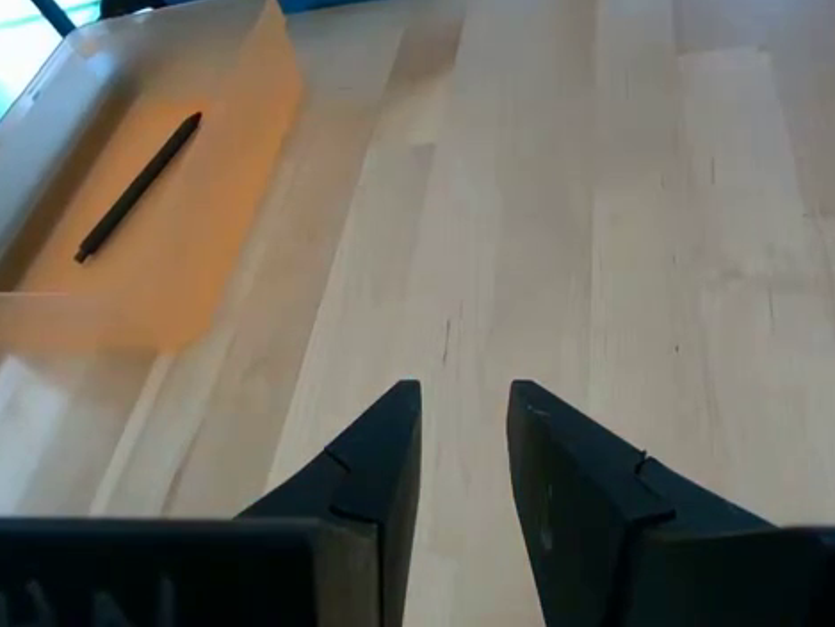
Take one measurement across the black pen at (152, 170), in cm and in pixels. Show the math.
Actual size ≈ 14.4 cm
Edge pixels: (77, 261), (201, 113)
Apparent size = √((201 − 77)² + (261 − 113)²) = 193 px
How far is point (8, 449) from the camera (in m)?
0.321
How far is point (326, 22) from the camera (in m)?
0.482
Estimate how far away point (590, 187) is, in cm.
30.7
